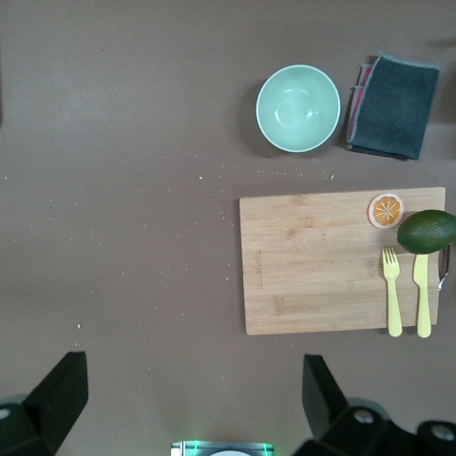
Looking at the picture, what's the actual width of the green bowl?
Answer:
Around 11.8 centimetres
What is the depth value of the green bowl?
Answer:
Around 55.2 centimetres
